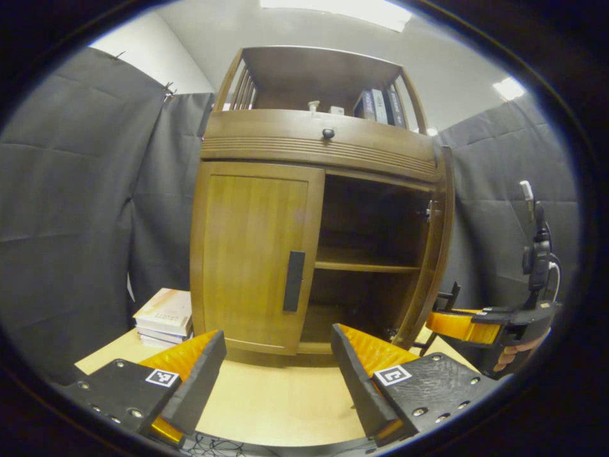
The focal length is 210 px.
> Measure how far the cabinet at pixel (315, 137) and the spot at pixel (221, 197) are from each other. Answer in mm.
271 mm
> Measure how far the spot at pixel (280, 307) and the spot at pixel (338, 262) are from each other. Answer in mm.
192 mm
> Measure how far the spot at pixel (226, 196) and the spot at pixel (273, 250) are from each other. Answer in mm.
178 mm
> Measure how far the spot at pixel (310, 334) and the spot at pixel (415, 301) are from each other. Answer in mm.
356 mm
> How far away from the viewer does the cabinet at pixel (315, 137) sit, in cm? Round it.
43 cm
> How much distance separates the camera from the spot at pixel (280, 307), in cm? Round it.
46 cm
